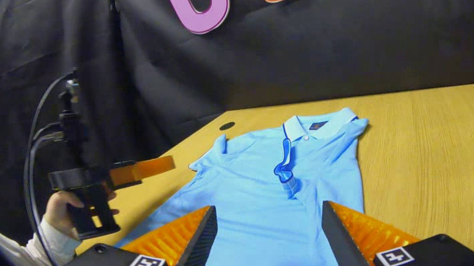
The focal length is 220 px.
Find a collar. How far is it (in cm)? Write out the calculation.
Position in the image: (337, 118)
Opposite edges: (284, 131), (353, 120)
Apparent size = sqrt((353 - 284)^2 + (131 - 120)^2) = 70 px
True size: about 15.5 cm
Depth = focal length * true size / apparent size = 220 * 15.5 / 70 = 48.7 cm
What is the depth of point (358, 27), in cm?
43.9
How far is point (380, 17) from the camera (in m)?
0.40
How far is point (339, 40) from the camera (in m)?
0.48
